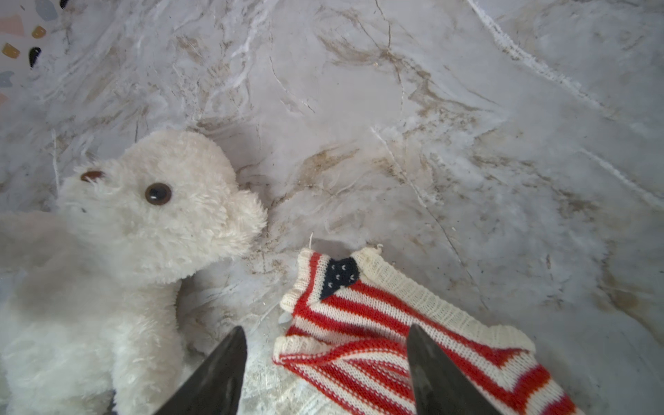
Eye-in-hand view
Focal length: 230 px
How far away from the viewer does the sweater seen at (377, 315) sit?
17.7cm
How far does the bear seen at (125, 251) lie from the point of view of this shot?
16.7cm
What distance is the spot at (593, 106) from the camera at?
18.0cm
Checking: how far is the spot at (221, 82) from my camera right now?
29.2cm
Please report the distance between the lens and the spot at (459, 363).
15.4cm
